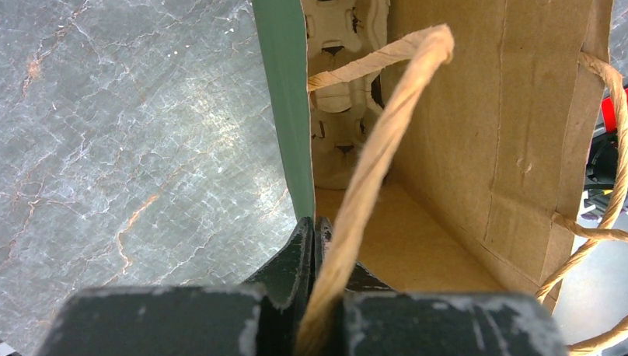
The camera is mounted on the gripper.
[INFO] est. distance the surface at column 345, row 12 to the surface at column 336, row 145: 136 millimeters
[INFO] viewer distance to the surface at column 599, row 274: 540 millimeters
[INFO] distance the surface at column 599, row 274 to the surface at column 594, row 180: 211 millimeters
